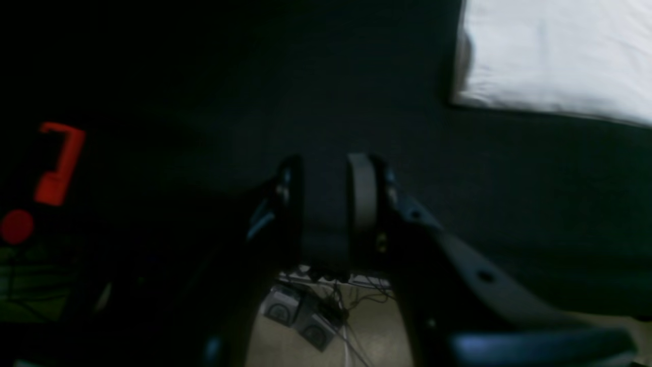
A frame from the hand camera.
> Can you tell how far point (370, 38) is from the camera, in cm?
18.7 cm.
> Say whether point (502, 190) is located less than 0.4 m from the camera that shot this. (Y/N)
Y.
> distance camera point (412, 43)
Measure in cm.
18.3 cm.
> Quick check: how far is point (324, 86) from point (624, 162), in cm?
18.3 cm.
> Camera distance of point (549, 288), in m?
0.151 m.
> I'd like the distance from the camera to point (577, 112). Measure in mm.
163 mm.
